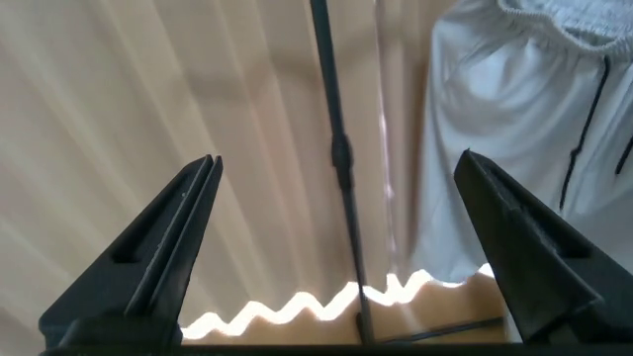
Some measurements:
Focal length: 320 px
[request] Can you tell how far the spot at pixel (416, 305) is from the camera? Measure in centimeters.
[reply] The spot at pixel (416, 305) sits about 108.3 centimeters away.
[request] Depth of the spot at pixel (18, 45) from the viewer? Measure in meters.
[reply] It's 0.524 meters away.
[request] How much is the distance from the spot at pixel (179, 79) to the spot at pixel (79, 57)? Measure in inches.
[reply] It comes to 6.4 inches.
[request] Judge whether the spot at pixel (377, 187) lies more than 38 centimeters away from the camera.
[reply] yes
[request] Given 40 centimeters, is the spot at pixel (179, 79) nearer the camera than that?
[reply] no
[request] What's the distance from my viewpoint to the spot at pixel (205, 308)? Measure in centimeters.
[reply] 100.2 centimeters from the camera.
